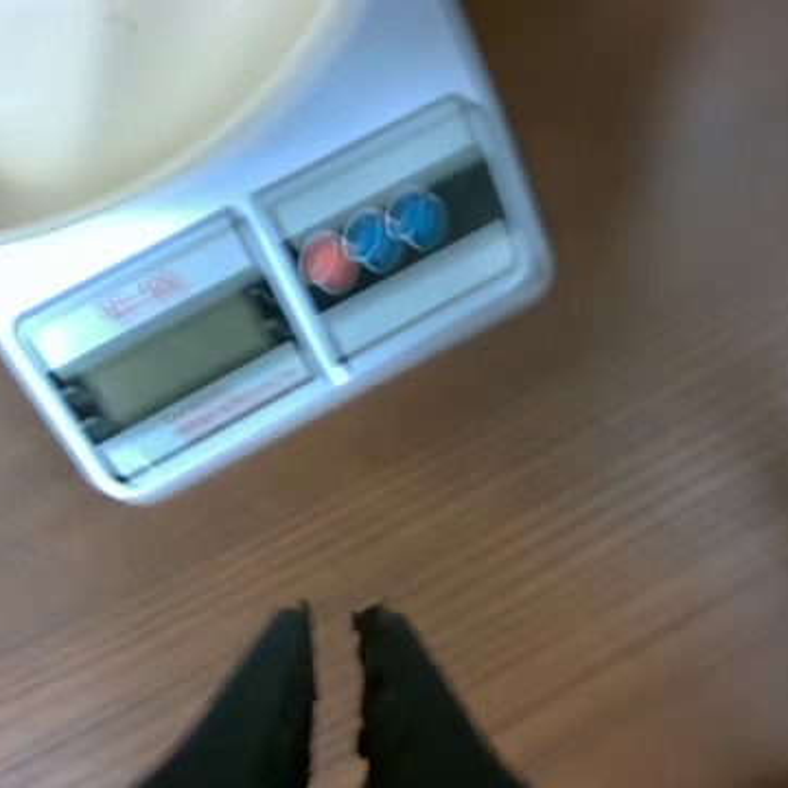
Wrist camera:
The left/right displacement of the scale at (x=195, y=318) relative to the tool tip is 0.04 meters left.
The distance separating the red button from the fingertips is 0.13 meters.
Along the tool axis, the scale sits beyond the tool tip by 0.12 meters.
